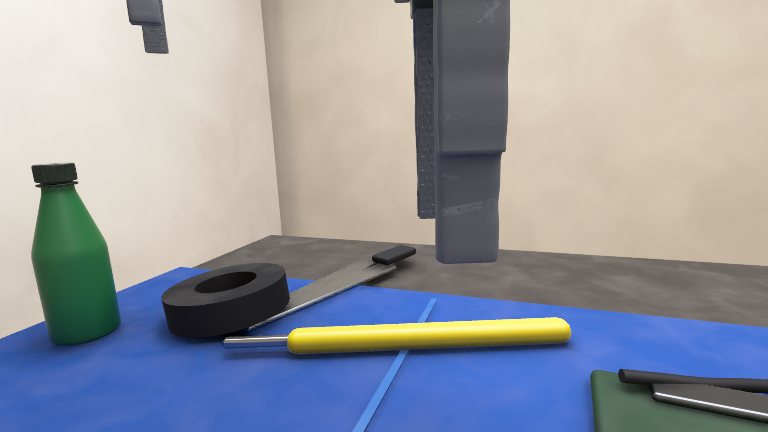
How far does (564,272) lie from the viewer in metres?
0.482

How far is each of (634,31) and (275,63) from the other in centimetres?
175.8

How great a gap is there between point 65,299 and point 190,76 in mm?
1609

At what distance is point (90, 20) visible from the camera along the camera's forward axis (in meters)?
1.306

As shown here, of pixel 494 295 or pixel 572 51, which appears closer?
pixel 494 295

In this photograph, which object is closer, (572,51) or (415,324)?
(415,324)

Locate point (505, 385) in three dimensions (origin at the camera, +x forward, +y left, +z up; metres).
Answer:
(0.266, -0.080, -0.111)

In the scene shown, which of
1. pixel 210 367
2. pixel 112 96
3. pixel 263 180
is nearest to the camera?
pixel 210 367

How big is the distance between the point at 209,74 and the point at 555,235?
1.763 meters

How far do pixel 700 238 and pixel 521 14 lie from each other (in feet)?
4.120

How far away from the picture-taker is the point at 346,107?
7.180 feet

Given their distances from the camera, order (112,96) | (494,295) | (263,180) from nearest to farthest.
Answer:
(494,295) → (112,96) → (263,180)

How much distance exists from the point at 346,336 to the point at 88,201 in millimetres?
1387

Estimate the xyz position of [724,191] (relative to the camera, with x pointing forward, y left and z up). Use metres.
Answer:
(1.694, -1.424, 0.102)

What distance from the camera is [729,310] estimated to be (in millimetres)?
372

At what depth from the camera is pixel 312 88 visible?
2233mm

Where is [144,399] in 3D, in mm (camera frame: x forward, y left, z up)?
(265, 157, -120)

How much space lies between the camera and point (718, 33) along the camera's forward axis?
159.5 cm

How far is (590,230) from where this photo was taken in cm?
190.1

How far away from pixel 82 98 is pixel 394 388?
149.2cm

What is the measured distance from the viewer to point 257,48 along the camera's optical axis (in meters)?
2.091

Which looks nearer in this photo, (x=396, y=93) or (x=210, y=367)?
(x=210, y=367)

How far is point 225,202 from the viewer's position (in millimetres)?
1914
